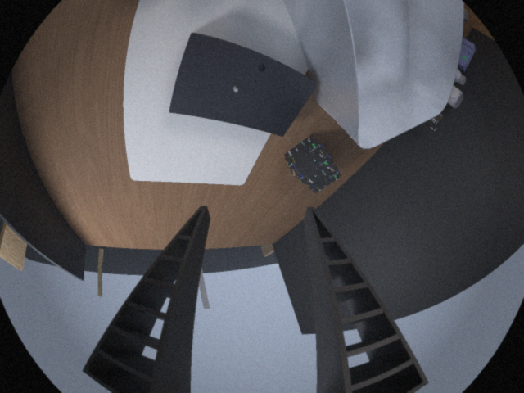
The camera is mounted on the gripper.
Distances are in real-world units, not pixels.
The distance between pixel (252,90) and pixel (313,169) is 23.9 cm.
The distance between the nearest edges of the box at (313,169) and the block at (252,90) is 9.2 cm.
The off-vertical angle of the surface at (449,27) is 0°.
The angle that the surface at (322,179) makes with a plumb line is 90°.
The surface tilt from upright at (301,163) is 1°.
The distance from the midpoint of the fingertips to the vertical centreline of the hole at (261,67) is 6.7 cm.
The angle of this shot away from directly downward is 58°.
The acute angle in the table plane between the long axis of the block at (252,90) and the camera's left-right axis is 27°.
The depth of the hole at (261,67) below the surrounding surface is 0.6 cm.
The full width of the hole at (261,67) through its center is 1.2 cm.
